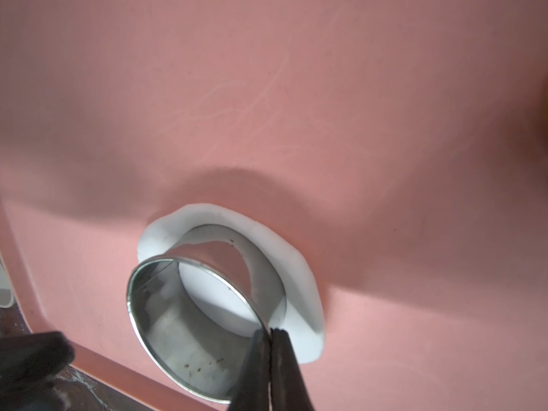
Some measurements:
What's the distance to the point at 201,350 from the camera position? 12.0 centimeters
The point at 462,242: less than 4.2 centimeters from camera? nope
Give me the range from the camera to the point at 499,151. 7.7 centimeters
